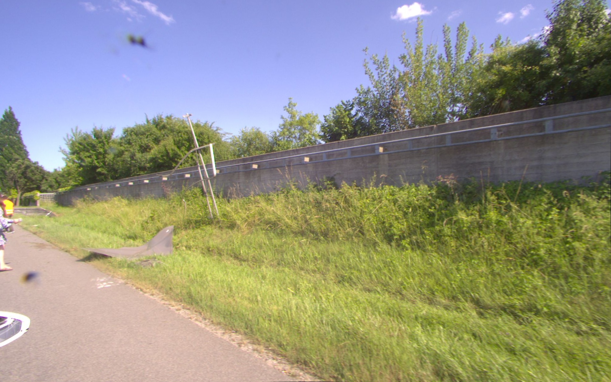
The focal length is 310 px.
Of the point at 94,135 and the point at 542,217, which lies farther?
the point at 94,135

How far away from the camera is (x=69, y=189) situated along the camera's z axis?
31.8 m

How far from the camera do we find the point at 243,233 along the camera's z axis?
9016 millimetres

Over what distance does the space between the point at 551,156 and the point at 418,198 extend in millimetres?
2363

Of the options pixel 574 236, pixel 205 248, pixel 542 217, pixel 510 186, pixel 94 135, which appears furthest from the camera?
pixel 94 135

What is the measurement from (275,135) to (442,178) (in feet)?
26.0

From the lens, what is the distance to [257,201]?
10.4m

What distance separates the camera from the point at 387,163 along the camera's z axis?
7.79 meters

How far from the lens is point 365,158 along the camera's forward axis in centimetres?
819

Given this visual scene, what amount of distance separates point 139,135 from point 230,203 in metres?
14.2

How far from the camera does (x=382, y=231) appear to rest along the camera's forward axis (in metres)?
6.45

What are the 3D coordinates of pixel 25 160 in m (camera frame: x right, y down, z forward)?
(-38.01, -4.72, 42.30)

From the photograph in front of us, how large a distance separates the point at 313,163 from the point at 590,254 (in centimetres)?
630

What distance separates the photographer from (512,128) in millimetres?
6004

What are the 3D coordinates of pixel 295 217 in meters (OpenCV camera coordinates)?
(-0.28, 0.53, 8.26)

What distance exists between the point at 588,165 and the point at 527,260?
2.20 metres

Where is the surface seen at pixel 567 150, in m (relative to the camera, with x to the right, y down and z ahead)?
(4.57, -0.78, 5.45)

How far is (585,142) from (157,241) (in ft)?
36.1

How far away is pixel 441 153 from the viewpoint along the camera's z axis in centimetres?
690

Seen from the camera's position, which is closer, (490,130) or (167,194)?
(490,130)

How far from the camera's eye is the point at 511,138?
5.74m

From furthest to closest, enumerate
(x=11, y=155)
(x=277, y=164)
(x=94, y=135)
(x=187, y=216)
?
(x=11, y=155) → (x=94, y=135) → (x=187, y=216) → (x=277, y=164)

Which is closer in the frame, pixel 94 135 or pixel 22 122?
pixel 94 135
